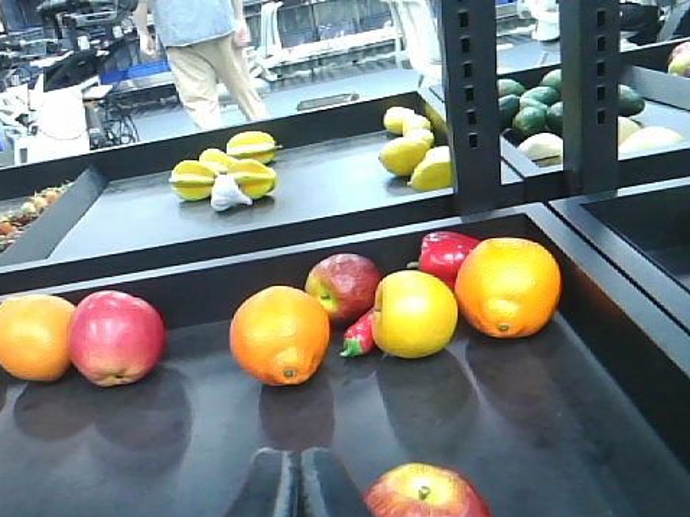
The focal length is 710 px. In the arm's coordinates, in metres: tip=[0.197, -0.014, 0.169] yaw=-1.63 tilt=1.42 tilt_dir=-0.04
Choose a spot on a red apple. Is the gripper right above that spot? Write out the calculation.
Red apple: pixel (433, 513)
Going straight down, the gripper lands: below the image
Error right in the image ≈ 0.050 m
Error up in the image ≈ 0.190 m
Image right, in the arm's axes = (cos(yaw), sin(yaw)) = (cos(-1.63), sin(-1.63)) = (-0.059, -0.998)
Image up, in the arm's axes = (-sin(yaw), cos(yaw)) = (0.998, -0.059)
Move = error right × image right + error up × image up = 0.050 × (-0.059, -0.998) + 0.190 × (0.998, -0.059) = (0.187, -0.061) m
Goal = tip + move = (0.197, -0.014) + (0.187, -0.061) = (0.384, -0.075) m
Length of the move = √(0.187² + (-0.061)²) = 0.197 m
Lined up (within 0.02 m)? 0.197 ≥ 0.02, so no
